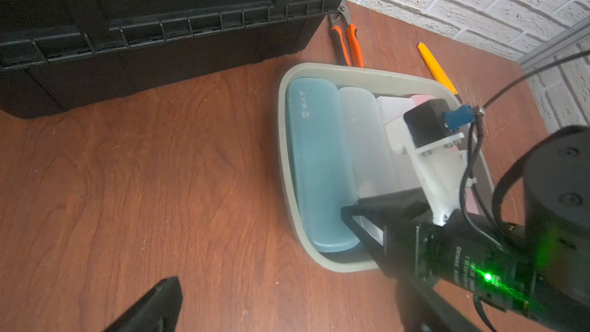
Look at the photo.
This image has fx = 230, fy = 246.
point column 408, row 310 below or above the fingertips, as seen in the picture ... below
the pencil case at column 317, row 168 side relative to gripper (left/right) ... right
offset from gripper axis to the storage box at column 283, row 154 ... left by 1 centimeter, down by 4 centimeters
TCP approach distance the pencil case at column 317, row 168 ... 21 centimeters
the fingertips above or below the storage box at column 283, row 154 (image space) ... below
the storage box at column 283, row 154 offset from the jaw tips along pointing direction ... 18 centimeters
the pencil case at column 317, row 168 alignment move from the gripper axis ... right by 4 centimeters, down by 7 centimeters
